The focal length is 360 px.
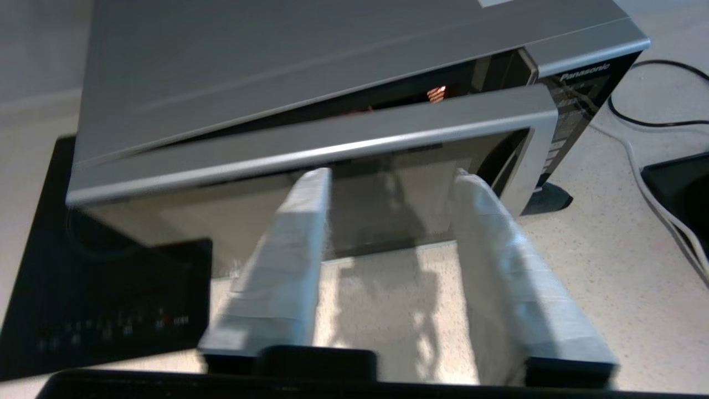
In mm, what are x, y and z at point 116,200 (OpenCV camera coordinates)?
(-179, 1, 269)

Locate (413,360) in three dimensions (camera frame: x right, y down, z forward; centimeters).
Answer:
(7.5, 20.4, 45.5)

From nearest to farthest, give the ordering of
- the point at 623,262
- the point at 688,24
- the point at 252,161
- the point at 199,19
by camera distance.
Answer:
the point at 252,161 < the point at 199,19 < the point at 623,262 < the point at 688,24

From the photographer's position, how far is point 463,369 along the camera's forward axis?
17.38 inches

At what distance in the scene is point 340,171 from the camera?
272 millimetres

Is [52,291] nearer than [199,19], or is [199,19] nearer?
[199,19]

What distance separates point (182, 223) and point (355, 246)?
214 mm

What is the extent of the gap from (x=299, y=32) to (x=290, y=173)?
12.5cm

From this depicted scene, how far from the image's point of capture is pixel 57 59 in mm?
620

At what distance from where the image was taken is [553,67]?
0.256 metres

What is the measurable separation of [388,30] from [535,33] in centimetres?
11.1

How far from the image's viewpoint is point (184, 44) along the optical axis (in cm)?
31.5

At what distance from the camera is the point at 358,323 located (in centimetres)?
48.3

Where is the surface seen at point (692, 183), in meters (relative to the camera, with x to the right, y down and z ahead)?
(0.466, -0.022, 0.489)

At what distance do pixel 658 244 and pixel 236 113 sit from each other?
54.9 cm

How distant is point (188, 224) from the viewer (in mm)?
326

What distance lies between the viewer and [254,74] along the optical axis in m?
0.285

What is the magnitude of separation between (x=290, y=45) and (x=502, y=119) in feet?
0.582

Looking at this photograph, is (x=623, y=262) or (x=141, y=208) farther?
(x=623, y=262)

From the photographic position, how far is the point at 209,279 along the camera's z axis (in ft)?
1.742

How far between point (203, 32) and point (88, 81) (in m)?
0.106

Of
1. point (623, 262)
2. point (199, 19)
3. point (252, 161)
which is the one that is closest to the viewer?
point (252, 161)

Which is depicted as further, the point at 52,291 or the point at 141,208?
the point at 52,291
